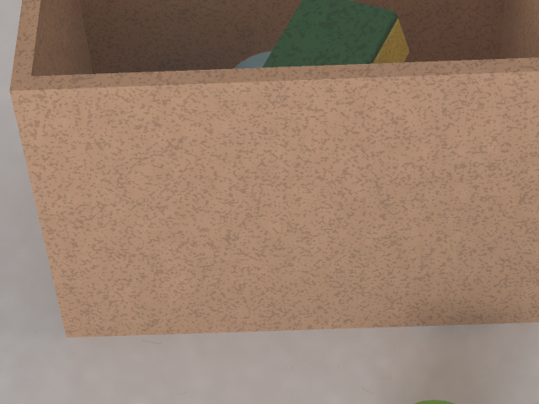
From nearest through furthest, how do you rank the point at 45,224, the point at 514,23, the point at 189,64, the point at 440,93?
the point at 440,93 < the point at 45,224 < the point at 514,23 < the point at 189,64

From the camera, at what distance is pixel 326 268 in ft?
3.248

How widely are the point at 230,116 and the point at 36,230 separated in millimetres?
258

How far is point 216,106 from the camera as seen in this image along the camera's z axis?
0.885 metres

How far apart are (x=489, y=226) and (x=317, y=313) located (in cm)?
12.9

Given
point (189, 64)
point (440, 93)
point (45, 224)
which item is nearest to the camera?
point (440, 93)

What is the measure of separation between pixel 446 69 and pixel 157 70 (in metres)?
0.308

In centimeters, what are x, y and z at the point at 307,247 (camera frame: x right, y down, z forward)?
(2.3, 2.7, 97.5)

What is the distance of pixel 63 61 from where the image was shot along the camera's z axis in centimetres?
99.9

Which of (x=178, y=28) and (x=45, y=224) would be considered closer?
(x=45, y=224)

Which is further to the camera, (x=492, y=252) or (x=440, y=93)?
(x=492, y=252)

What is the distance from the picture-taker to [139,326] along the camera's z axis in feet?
3.387

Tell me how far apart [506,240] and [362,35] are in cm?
14.8

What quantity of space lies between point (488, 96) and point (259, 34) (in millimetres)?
261

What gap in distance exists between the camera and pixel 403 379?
39.66 inches

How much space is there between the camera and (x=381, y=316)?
3.366ft

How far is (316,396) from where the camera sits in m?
1.002

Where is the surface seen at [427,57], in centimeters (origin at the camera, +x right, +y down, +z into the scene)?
(10.8, -9.9, 112.0)

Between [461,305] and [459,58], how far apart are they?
0.631ft

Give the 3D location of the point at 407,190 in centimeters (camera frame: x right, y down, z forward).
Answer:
(7.9, -0.6, 93.7)

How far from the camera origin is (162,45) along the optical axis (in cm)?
111.0

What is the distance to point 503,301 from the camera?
1.015 meters

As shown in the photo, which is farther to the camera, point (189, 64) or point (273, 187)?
point (189, 64)
